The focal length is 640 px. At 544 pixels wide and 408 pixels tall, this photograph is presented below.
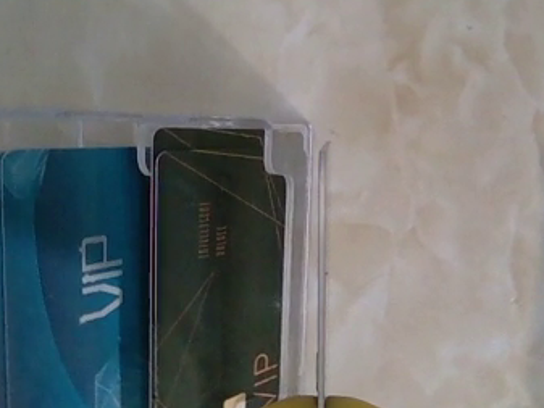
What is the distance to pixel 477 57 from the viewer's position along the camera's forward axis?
178 mm

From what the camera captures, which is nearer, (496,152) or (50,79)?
(496,152)

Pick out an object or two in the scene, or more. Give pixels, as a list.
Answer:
- clear card tray (100, 324)

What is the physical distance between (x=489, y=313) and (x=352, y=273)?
0.140 ft

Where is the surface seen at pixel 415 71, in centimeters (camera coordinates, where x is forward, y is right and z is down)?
(18.3, 4.2, -3.9)

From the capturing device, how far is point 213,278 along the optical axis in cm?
17.2

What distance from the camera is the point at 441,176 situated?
0.605ft

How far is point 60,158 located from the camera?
144 millimetres

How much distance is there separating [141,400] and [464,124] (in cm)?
11.7

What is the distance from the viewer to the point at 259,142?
6.82 inches

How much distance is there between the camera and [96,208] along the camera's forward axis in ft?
0.501

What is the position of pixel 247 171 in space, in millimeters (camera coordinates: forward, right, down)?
(173, -6, -9)

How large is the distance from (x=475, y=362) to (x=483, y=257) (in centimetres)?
3.3

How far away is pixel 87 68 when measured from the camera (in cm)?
20.7

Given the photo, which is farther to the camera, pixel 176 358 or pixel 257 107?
pixel 257 107

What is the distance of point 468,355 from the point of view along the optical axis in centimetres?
18.9

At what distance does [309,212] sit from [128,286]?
61 millimetres

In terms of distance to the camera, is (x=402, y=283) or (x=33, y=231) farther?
(x=402, y=283)
